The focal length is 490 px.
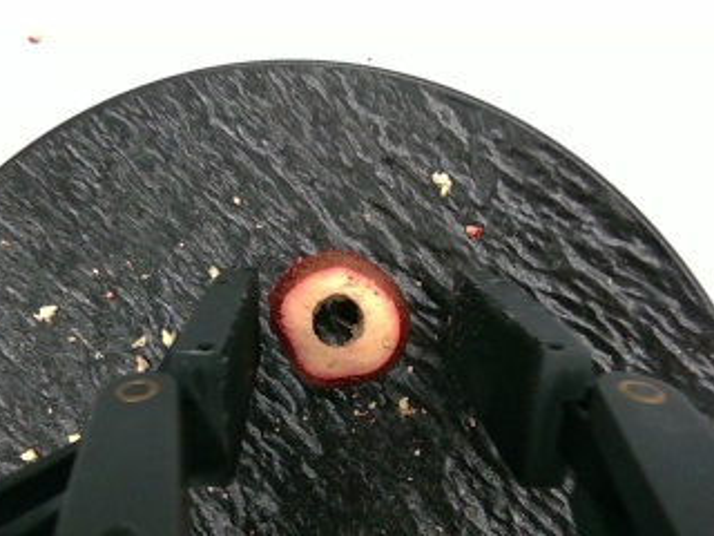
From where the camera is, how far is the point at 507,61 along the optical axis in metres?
0.142

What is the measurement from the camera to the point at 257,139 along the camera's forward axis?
0.390 ft

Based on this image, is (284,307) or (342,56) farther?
(342,56)

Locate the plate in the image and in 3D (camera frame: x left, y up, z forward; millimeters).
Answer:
[65, 224], at (74, 11, 116)

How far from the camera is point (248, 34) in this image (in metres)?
0.143

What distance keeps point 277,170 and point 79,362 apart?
2.75 inches

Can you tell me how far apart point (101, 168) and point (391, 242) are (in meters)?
0.075

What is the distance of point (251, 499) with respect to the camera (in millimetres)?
115

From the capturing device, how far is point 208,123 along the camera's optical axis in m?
0.118

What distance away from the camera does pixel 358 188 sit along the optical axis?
0.119m

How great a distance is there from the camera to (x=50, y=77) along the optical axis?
0.464 ft

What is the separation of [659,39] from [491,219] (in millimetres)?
79

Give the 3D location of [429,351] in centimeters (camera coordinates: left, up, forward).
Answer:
(-1.7, -2.0, 11.8)

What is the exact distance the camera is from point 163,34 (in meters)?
0.143

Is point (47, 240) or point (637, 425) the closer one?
point (637, 425)

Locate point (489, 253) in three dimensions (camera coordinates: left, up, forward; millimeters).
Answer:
(-31, 3, 117)

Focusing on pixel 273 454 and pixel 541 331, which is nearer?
pixel 541 331

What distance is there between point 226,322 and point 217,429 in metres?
0.017

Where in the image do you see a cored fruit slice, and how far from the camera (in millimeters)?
[340,320], 105 millimeters
